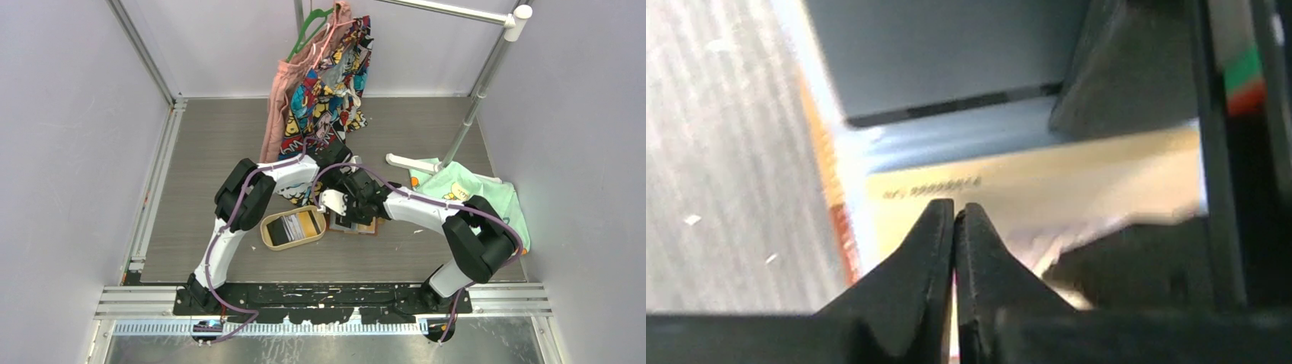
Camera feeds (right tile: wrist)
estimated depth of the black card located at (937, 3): 5 inches
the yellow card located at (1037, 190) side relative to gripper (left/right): Right
